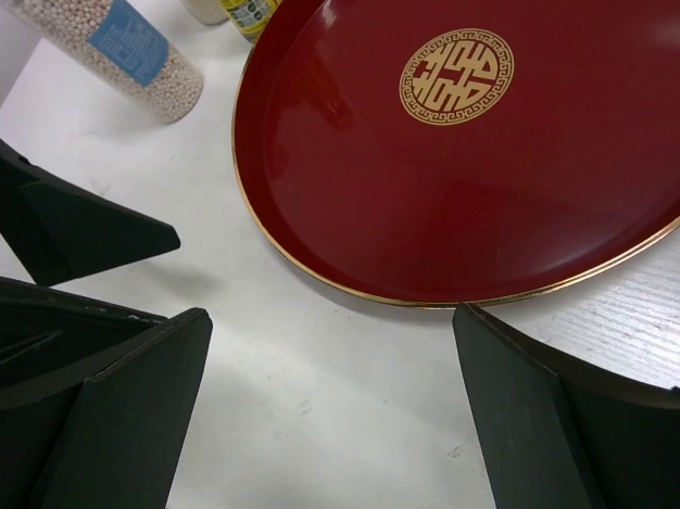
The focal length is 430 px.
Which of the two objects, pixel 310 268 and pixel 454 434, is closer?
pixel 454 434

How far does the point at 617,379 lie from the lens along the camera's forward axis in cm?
8.1

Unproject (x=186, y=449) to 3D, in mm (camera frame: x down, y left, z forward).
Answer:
(124, 97, 267)

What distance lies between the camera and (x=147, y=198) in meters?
0.360

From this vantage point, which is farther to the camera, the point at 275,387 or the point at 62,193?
the point at 275,387

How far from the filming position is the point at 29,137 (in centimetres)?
48.3

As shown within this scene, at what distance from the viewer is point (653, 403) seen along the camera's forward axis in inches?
2.36

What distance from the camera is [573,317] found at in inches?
7.86

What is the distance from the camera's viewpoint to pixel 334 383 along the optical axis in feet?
0.787

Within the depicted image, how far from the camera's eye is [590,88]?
0.739ft

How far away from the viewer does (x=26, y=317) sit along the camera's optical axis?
13.4 cm

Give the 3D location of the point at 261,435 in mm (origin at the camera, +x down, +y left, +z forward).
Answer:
(106, 46, 249)

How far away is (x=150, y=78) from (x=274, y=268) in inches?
7.36

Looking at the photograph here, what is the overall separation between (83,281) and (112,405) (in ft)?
1.058

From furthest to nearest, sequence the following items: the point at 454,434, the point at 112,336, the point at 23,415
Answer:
the point at 454,434
the point at 112,336
the point at 23,415

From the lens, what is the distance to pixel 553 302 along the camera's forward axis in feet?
0.673

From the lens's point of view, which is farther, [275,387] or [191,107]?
[191,107]

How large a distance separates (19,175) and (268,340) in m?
0.156

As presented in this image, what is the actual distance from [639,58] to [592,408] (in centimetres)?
23.1

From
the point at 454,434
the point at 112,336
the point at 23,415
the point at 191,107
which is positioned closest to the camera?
the point at 23,415

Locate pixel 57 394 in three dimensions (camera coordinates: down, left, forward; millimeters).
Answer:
(24, 49, 73)

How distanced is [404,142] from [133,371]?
8.34 inches

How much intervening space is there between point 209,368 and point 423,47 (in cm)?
25.4
